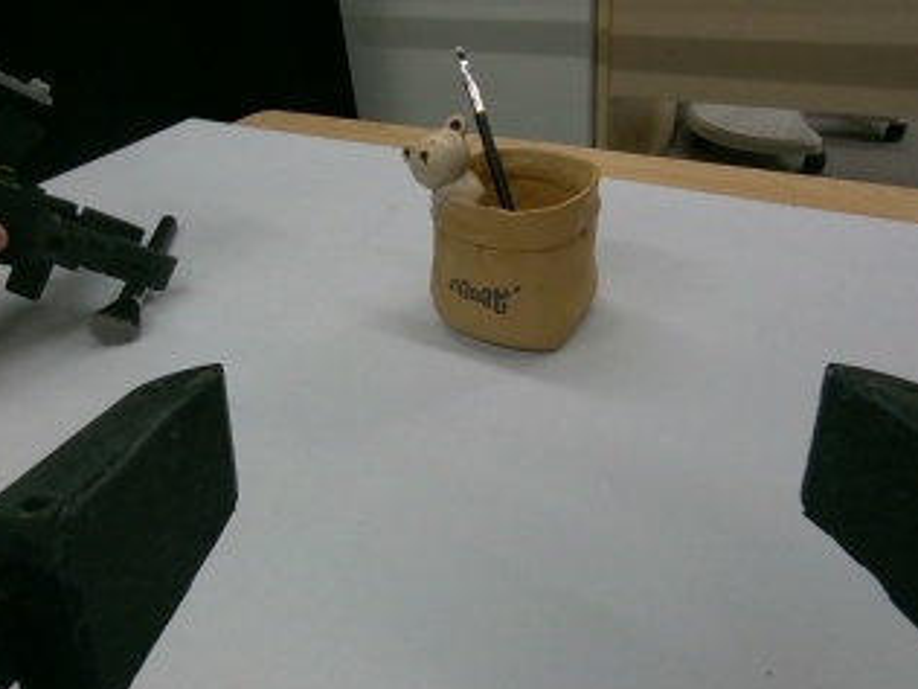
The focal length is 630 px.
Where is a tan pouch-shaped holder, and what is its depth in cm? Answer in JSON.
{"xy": [515, 268], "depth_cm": 28.0}
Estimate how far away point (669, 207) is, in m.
0.41
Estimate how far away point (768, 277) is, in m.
0.34
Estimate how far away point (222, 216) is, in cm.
47.6
